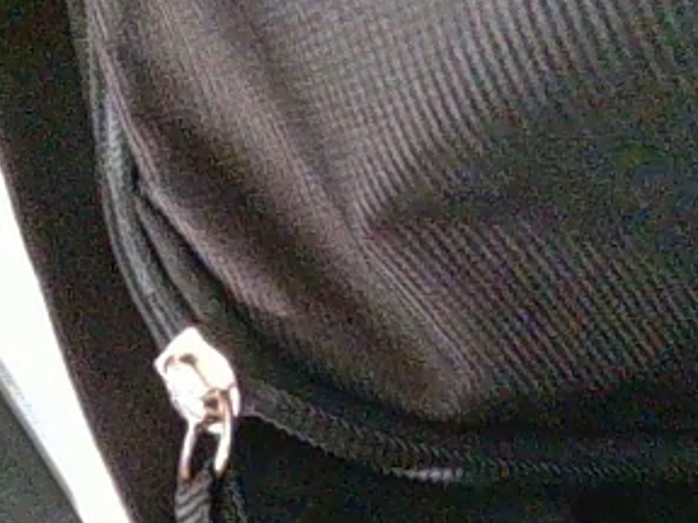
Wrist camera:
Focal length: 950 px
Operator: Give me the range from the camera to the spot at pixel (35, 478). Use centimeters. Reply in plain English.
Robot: The camera's distance to the spot at pixel (35, 478) comes out to 27.0 centimeters.
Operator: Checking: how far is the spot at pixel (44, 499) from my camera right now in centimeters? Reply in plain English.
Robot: In this image, the depth of the spot at pixel (44, 499) is roughly 26.5 centimeters.
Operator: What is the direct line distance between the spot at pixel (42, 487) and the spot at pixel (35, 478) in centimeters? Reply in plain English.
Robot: Taking depth into account, the spot at pixel (42, 487) and the spot at pixel (35, 478) are 0.4 centimeters apart.
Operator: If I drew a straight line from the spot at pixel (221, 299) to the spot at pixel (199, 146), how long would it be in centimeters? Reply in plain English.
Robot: The distance from the spot at pixel (221, 299) to the spot at pixel (199, 146) is 1.9 centimeters.
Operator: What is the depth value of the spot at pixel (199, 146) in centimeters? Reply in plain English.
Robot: Relative to the camera, the spot at pixel (199, 146) sits at a depth of 11.5 centimeters.
